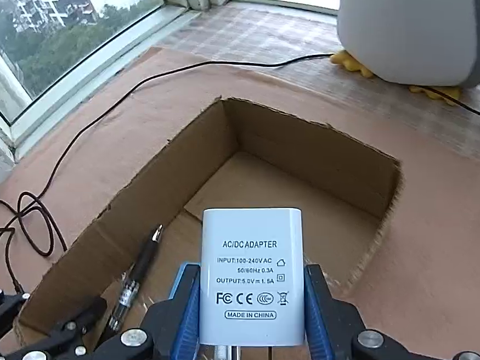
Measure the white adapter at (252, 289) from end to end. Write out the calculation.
Actual size ≈ 4.4 cm
Opposite edges: (252, 208), (252, 346)
Apparent size = 346 - 208 = 138 px
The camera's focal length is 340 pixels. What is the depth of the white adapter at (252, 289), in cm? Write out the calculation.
Distance = focal length × actual size / apparent size = 340 × 4.4 / 138 = 10.8 cm
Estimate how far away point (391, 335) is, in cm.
20.0
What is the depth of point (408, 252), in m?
0.232
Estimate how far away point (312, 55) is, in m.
0.401
